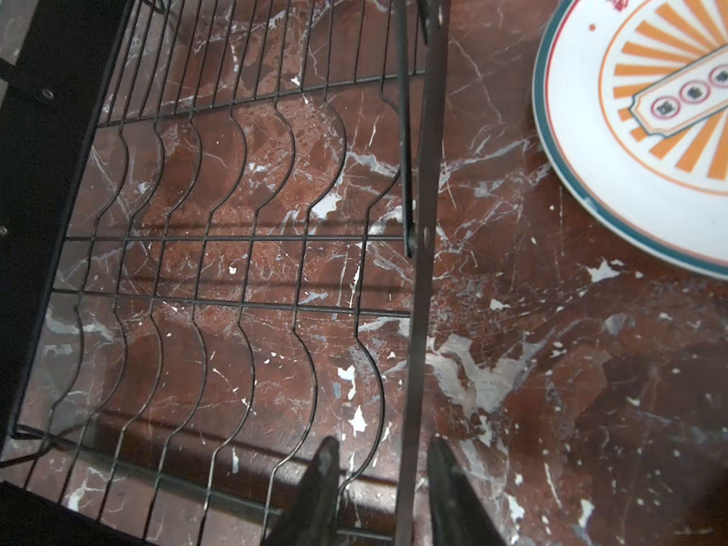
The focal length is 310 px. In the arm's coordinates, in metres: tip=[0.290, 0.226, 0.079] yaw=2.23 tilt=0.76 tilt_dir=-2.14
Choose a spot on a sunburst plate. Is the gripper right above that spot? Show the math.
Sunburst plate: pixel (687, 165)
Going straight down, the gripper lands at: (423, 412)
Gap right in the picture: about 0.126 m
Gap up in the picture: about 0.106 m
Picture right, in the arm's axes = (cos(yaw), sin(yaw)) = (cos(2.23), sin(2.23)) = (-0.612, 0.790)
Picture up, in the arm's axes = (-sin(yaw), cos(yaw)) = (-0.790, -0.612)
Move = gap right * picture right + gap up * picture up = 0.126 * (-0.612, 0.790) + 0.106 * (-0.790, -0.612) = (-0.161, 0.035) m
New position = tip + move = (0.290, 0.226) + (-0.161, 0.035) = (0.129, 0.261) m
Length of the move = sqrt((-0.161)^2 + 0.035^2) = 0.165 m
Lined up (within 0.02 m)? 0.165 >= 0.02, so no
